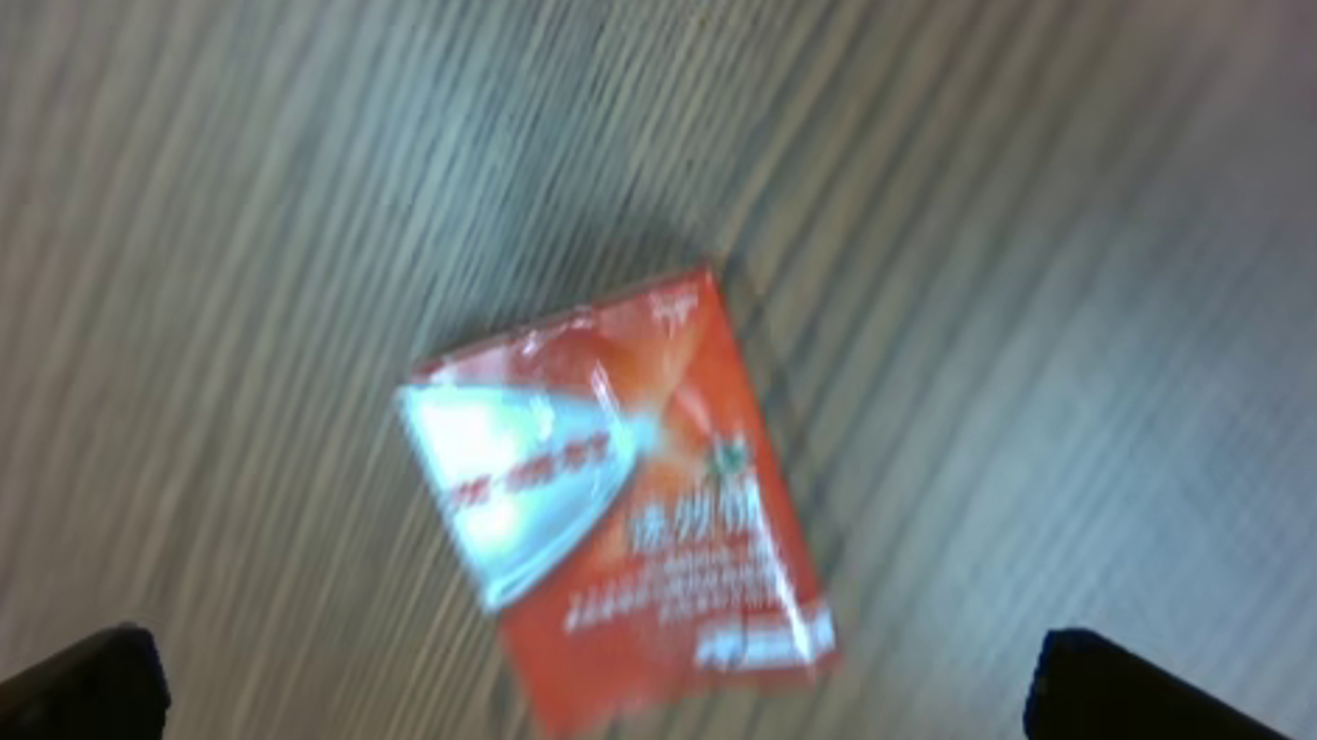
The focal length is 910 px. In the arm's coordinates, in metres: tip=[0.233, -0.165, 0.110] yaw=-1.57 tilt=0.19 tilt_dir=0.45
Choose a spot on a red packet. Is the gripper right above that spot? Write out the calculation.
Red packet: at (587, 430)
Where the gripper would land: (623, 408)
Error right in the image ≈ -0.007 m
Error up in the image ≈ -0.005 m
Image right, in the arm's axes = (cos(yaw), sin(yaw)) = (cos(-1.57), sin(-1.57)) = (0.001, -1.000)
Image up, in the arm's axes = (-sin(yaw), cos(yaw)) = (1.000, 0.001)
Move = error right * image right + error up * image up = -0.007 * (0.001, -1.000) + (-0.005) * (1.000, 0.001) = (-0.005, 0.007) m
Goal = tip + move = (0.233, -0.165) + (-0.005, 0.007) = (0.228, -0.158) m
Distance to move = sqrt((-0.005)^2 + 0.007^2) = 0.009 m
Lined up (within 0.02 m)? 0.009 < 0.02, so yes
